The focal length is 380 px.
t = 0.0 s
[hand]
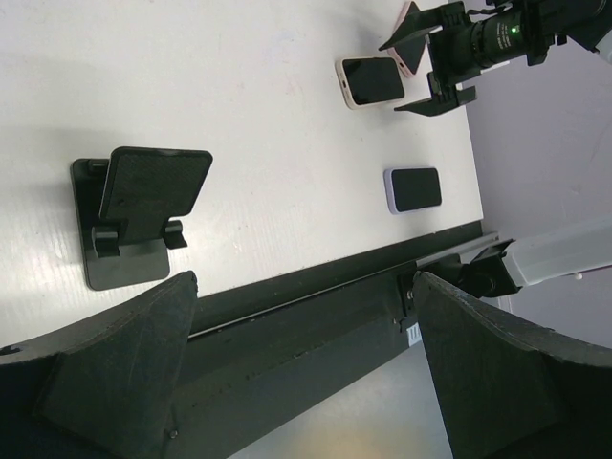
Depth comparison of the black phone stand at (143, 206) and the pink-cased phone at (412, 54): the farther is the pink-cased phone.
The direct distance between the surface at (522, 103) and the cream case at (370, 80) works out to 0.404 metres.
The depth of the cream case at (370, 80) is 0.590 metres.
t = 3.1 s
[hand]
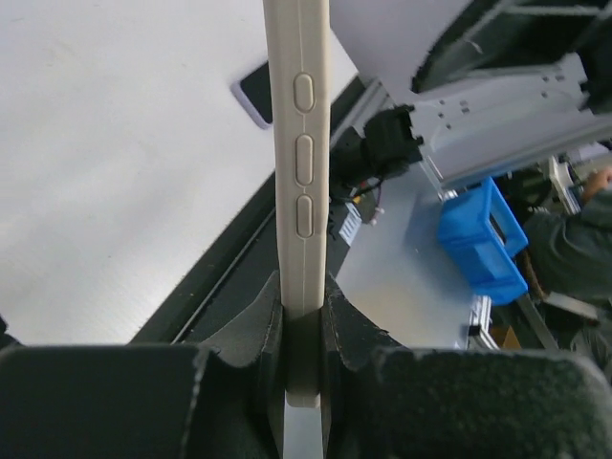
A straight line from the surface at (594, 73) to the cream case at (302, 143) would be 0.492 metres long.
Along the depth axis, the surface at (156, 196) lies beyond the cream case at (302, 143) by 0.306 metres.
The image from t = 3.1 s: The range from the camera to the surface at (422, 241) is 0.760 metres.
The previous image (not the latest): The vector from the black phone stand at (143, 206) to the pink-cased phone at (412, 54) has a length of 0.594 metres.
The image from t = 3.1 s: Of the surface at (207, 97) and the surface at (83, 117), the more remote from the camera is the surface at (207, 97).
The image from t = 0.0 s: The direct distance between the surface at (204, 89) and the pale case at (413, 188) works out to 0.382 metres.
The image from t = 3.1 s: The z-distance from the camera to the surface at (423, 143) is 0.493 metres.
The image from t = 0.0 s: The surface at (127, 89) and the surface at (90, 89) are 0.031 metres apart.
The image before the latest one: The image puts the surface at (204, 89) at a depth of 0.404 metres.
